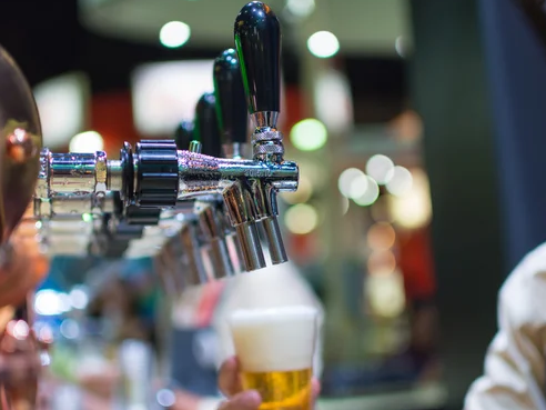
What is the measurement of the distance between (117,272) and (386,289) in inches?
262

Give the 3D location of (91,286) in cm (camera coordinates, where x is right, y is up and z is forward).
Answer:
(-88, -39, 382)

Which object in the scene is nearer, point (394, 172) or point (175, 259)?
point (175, 259)

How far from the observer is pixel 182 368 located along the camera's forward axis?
3.56 metres

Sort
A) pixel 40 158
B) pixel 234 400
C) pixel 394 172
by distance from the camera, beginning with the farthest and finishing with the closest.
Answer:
pixel 394 172, pixel 234 400, pixel 40 158

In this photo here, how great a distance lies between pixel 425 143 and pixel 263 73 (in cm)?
277

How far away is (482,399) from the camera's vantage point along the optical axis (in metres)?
1.56

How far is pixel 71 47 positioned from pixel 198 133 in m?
5.36

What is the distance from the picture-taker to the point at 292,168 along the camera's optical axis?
2.63ft

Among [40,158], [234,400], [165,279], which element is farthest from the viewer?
[165,279]

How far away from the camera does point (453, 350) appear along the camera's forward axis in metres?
3.34

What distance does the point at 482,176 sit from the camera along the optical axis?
3.12 meters

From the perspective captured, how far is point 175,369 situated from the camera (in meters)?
3.57

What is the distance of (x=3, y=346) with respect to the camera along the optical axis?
30.3 inches

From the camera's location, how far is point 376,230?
11.3 m

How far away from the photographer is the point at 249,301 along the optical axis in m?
2.95

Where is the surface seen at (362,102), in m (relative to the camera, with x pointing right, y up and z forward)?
(1.16, 1.32, 10.17)

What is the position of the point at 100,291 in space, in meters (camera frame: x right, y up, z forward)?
(-0.93, -0.47, 4.25)

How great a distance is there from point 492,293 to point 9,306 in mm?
2263

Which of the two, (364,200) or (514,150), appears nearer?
(514,150)

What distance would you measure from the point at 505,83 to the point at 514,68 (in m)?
0.07

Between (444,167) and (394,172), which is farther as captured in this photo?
(394,172)

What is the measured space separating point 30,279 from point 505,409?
93 cm
